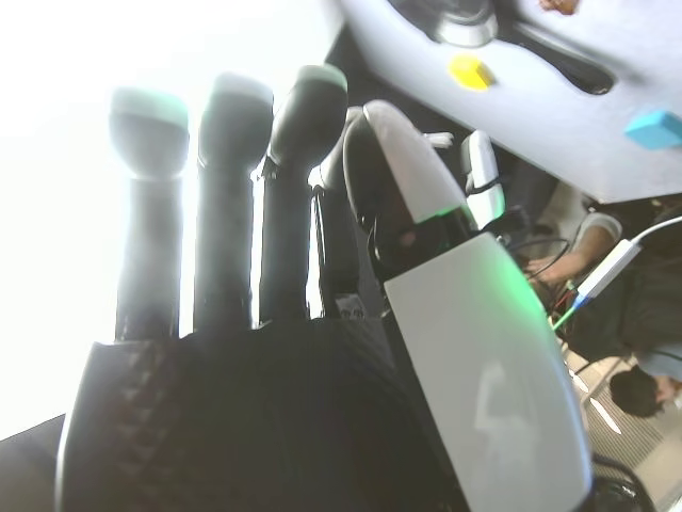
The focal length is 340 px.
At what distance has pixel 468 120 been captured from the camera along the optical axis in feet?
2.246
